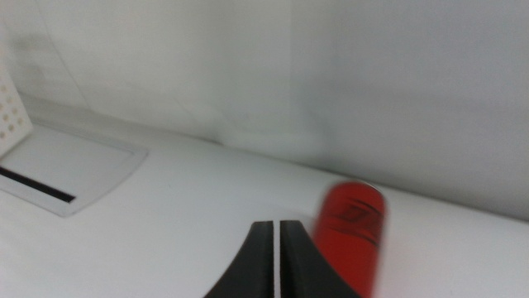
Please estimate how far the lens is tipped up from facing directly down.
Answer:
55°.
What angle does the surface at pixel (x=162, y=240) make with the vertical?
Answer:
90°.
